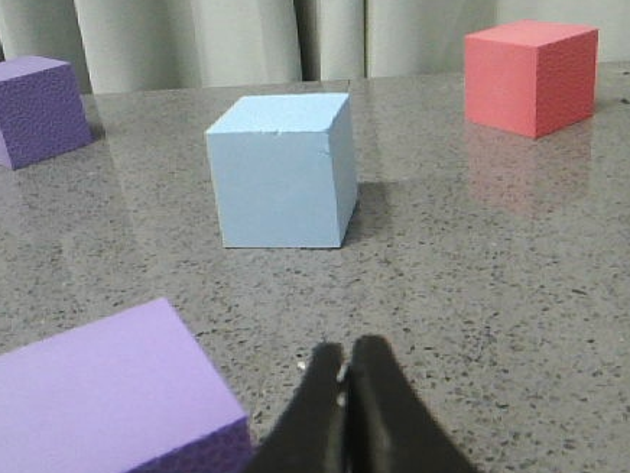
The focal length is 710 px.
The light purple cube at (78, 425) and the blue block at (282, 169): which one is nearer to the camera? Between the light purple cube at (78, 425) and the blue block at (282, 169), the one more in the foreground is the light purple cube.
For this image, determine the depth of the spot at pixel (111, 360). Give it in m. The spot at pixel (111, 360) sits 0.18m from the camera.
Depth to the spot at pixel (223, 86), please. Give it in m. The range from the camera to the spot at pixel (223, 86) is 0.66m.
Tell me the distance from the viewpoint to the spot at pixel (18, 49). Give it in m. The spot at pixel (18, 49) is at a depth of 0.66m.
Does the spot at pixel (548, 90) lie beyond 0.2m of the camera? yep
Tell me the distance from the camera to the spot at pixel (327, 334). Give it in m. From where the picture was taken, the spot at pixel (327, 334) is about 0.28m away.
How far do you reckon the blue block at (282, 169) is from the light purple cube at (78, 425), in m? As the crow flies, the blue block at (282, 169) to the light purple cube at (78, 425) is 0.19m.
